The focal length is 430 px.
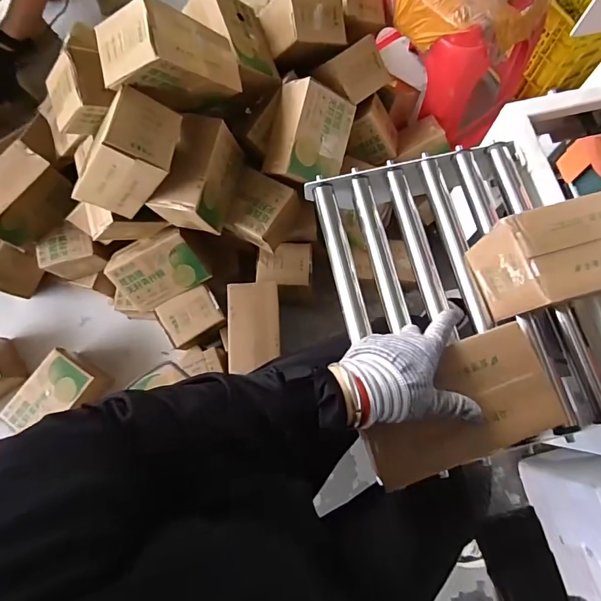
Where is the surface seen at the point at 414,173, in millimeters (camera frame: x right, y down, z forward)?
(171, -193, 614)

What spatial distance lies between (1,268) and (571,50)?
142.7 cm

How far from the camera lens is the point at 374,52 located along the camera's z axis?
32.94 inches

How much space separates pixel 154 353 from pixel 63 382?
0.20 meters

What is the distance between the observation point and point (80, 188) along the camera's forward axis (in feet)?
2.31

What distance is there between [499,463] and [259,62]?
1.03 metres

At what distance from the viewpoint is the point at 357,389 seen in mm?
354

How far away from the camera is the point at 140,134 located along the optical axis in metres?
0.64

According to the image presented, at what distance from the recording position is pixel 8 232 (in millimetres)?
891

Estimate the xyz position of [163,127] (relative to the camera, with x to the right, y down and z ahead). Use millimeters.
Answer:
(-213, -276, 663)

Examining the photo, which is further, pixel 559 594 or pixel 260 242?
pixel 260 242

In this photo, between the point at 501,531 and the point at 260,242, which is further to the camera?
the point at 260,242

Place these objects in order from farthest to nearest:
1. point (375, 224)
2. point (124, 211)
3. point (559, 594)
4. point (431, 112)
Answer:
point (431, 112), point (124, 211), point (375, 224), point (559, 594)

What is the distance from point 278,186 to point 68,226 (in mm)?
474

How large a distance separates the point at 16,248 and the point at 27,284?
0.09 m

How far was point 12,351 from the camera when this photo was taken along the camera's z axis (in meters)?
1.07

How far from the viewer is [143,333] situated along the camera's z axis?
1.10 metres

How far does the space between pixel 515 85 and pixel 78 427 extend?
4.184 ft

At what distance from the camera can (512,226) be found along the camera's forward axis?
0.44 meters

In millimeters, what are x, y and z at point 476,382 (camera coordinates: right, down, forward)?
(168, 75, 406)

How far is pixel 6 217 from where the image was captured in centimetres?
87.0

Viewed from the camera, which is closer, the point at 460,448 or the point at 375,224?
the point at 460,448

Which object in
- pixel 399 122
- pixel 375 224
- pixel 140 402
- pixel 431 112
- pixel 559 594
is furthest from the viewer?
pixel 399 122
